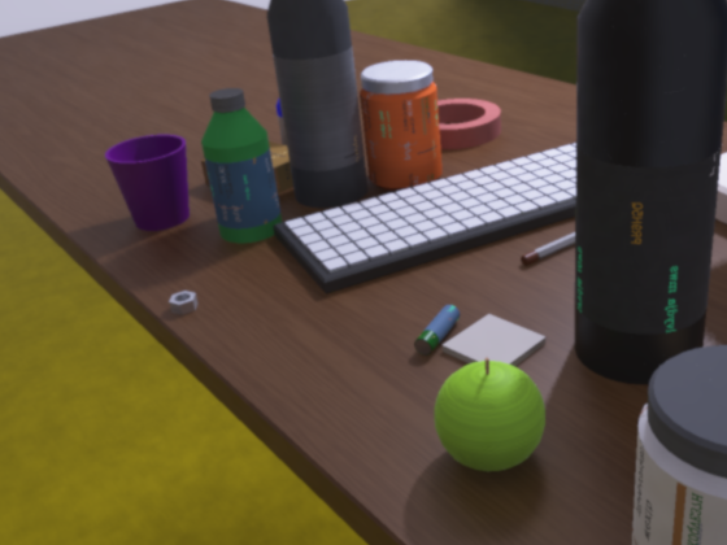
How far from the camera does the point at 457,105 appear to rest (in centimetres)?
105.1

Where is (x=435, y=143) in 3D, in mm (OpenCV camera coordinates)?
(73, -131, 879)

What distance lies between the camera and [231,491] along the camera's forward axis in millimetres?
1690

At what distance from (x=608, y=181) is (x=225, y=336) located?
1.050 ft

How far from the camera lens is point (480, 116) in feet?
3.40

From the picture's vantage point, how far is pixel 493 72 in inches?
48.59

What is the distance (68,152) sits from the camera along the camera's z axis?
110.2 cm

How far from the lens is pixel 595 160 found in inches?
20.25

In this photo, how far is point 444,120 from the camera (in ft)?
3.48

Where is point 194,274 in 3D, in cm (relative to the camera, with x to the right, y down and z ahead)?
(-14.8, 0.2, 77.7)

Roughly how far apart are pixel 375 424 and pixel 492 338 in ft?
0.39

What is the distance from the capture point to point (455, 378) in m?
0.50

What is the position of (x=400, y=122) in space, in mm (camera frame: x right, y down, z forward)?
(36, -147, 849)

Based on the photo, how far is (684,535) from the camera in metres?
0.33
